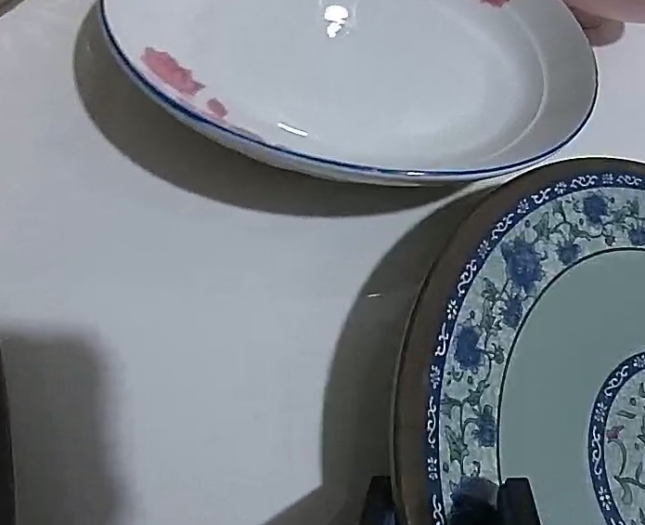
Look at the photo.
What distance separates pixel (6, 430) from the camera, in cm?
around 9.5 cm
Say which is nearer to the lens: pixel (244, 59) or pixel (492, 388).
pixel (492, 388)
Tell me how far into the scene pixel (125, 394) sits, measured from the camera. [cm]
around 12.7 cm
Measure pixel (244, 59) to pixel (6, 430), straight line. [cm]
around 14.1 cm
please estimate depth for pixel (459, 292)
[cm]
around 13.2 cm
